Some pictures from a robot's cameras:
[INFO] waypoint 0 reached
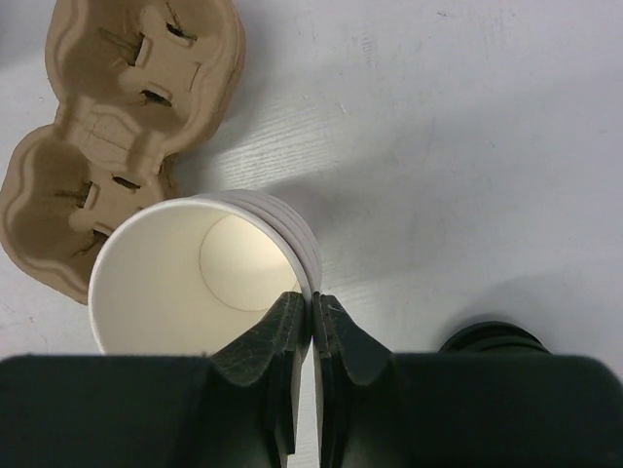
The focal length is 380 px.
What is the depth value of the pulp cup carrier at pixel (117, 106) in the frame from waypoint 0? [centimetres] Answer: around 23.0 cm
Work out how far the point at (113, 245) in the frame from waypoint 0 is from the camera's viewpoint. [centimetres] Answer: around 14.6 cm
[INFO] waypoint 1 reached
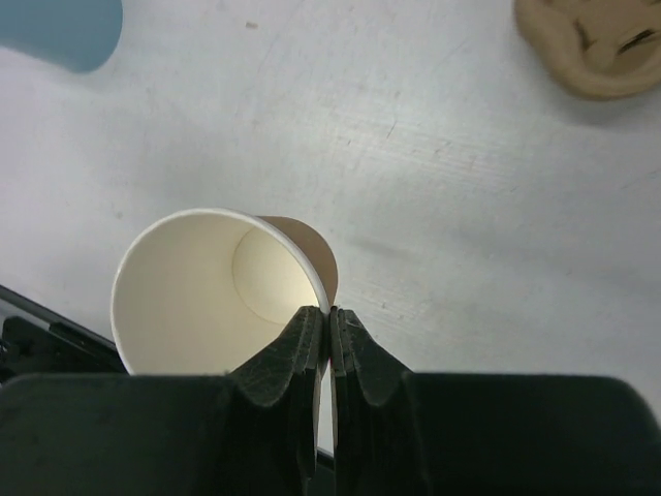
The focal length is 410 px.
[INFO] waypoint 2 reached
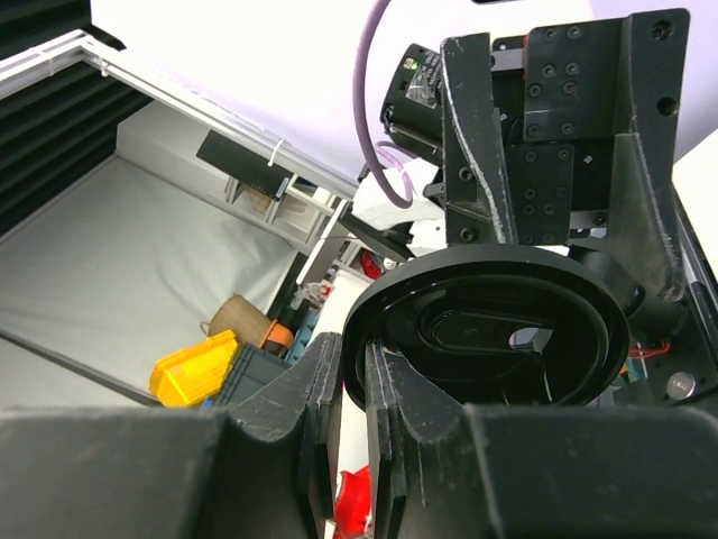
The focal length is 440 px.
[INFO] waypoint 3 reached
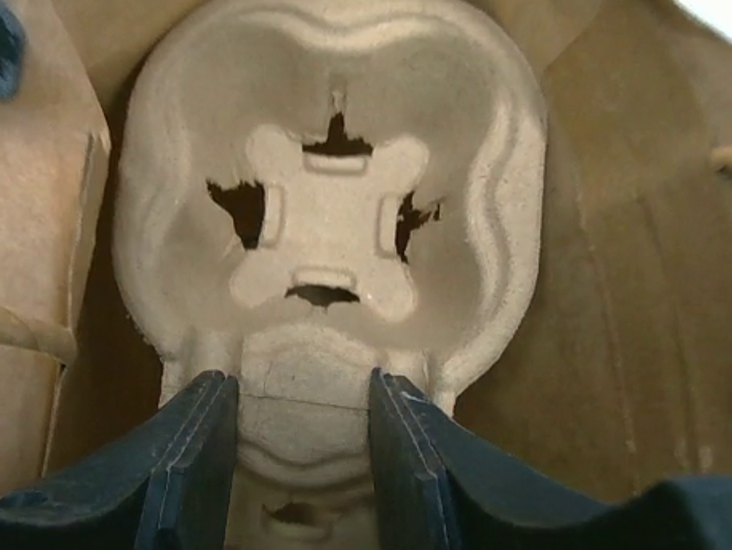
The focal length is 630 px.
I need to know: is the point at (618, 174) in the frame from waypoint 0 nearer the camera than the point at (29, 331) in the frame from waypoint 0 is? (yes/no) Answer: yes
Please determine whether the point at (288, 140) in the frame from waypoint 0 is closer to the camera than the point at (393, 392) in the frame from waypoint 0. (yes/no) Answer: no
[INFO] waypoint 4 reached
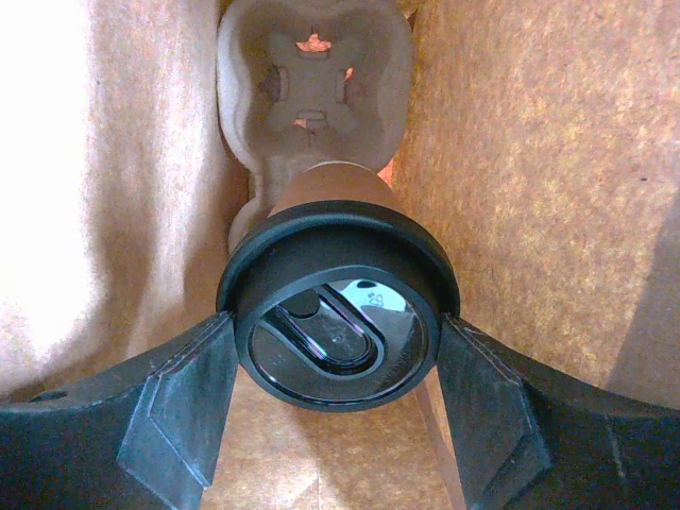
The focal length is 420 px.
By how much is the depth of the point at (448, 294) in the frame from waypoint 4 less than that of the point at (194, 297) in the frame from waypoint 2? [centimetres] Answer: 373.9 cm
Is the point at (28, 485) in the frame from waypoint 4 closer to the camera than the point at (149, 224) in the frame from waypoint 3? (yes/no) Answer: yes
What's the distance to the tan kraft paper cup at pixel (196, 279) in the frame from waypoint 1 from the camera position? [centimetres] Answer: around 19.6 cm
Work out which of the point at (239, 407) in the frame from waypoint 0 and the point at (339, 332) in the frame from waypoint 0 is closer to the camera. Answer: the point at (239, 407) in the frame from waypoint 0
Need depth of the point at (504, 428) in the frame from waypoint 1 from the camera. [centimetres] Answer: around 3.1 cm
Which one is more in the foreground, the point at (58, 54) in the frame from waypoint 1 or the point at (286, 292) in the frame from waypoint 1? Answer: the point at (286, 292) in the frame from waypoint 1
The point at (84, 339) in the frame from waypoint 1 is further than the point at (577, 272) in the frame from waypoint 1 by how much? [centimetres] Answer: around 16.3 cm
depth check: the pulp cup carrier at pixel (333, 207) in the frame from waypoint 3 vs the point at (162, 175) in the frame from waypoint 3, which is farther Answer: the pulp cup carrier at pixel (333, 207) in the frame from waypoint 3
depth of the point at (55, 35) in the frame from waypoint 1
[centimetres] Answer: around 35.5 cm
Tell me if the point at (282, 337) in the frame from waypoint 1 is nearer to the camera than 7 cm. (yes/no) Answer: no
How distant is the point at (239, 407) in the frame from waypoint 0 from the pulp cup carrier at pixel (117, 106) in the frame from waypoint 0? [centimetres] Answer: around 23.3 cm
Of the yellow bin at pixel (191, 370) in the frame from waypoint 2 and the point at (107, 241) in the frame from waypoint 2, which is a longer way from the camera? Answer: the point at (107, 241) in the frame from waypoint 2
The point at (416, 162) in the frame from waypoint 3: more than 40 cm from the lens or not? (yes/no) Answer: no
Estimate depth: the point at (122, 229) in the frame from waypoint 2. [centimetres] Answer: around 390.9 cm
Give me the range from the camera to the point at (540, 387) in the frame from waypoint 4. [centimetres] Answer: around 7.9 cm
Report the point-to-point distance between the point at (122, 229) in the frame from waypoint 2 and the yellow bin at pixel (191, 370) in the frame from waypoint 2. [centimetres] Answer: around 159.2 cm
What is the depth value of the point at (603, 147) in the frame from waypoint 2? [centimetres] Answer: around 20.2 cm
